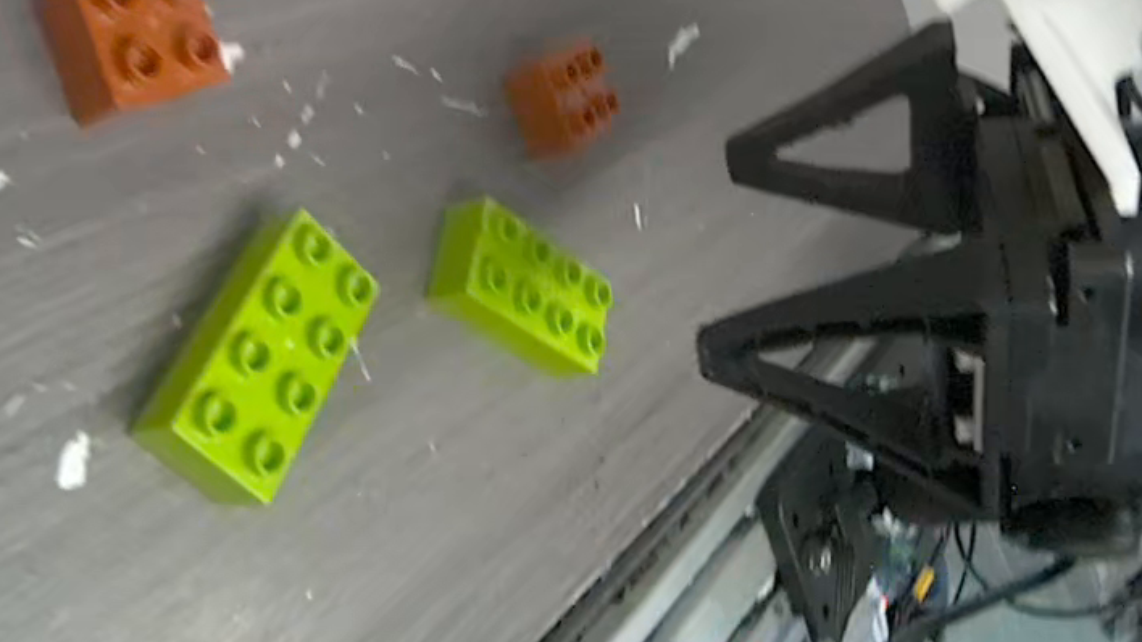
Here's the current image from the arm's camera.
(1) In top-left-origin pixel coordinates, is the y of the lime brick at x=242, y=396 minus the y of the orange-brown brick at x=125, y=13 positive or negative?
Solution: positive
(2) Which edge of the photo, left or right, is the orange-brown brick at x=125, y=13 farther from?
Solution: right
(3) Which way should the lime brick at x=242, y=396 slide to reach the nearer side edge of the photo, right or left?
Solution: left
